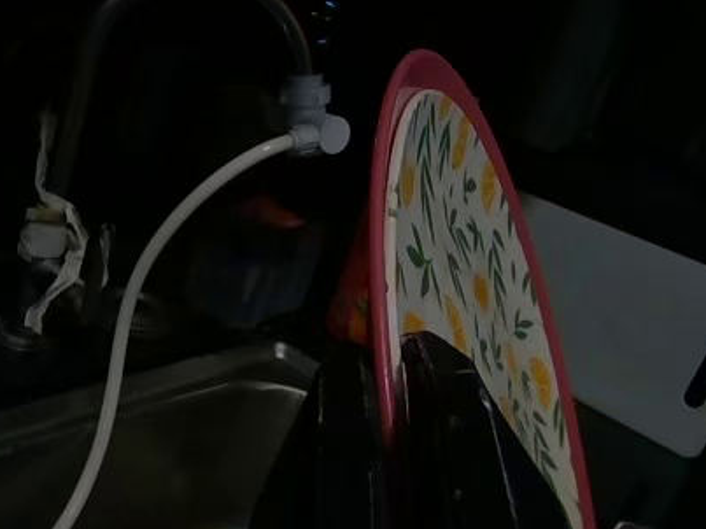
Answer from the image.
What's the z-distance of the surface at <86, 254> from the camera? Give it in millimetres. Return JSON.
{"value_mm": 464}
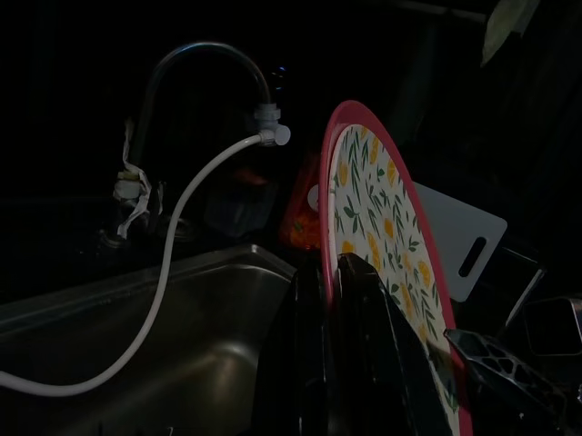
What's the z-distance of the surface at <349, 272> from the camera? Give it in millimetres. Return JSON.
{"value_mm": 95}
